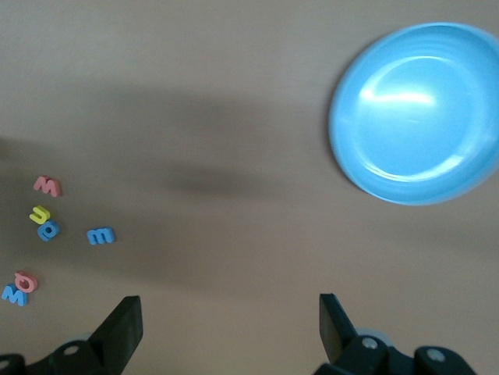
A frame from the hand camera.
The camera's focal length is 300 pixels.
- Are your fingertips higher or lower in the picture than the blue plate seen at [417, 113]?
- In the picture, the fingertips appear lower than the blue plate seen at [417, 113].
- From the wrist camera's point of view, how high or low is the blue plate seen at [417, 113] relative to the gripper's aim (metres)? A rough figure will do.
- The blue plate is 0.12 m up.
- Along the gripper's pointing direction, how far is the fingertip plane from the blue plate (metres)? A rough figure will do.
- The blue plate: 0.20 m.
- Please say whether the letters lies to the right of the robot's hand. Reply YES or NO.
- NO
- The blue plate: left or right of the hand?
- Hmm, right.
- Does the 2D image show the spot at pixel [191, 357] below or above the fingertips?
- In the 2D image, the spot at pixel [191, 357] is below the fingertips.
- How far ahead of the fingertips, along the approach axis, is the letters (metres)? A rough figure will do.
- Roughly 0.28 m ahead of the tips.
